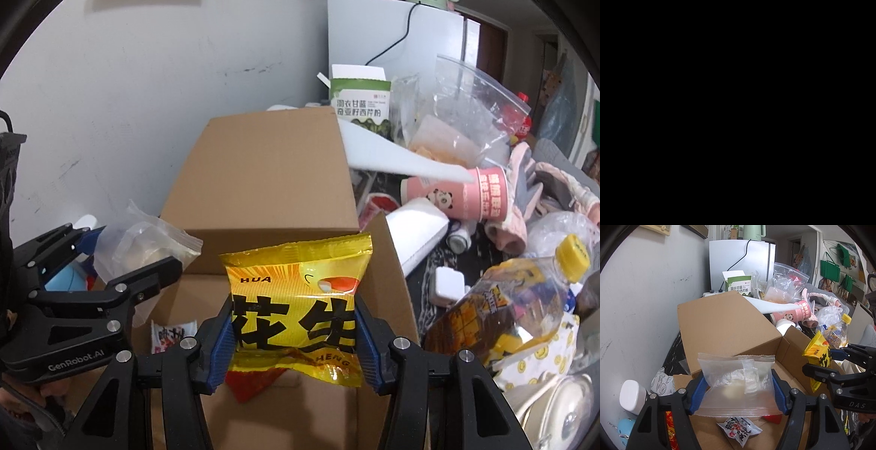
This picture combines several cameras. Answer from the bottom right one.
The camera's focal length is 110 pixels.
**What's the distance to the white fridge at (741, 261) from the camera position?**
62.4 centimeters

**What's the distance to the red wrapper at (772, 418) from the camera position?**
17.3 centimeters

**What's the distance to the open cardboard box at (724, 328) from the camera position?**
24.7 centimeters

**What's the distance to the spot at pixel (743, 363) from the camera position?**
9.9 centimeters

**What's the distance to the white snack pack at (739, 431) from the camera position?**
14.1 centimeters

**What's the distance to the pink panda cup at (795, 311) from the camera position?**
36.6 centimeters

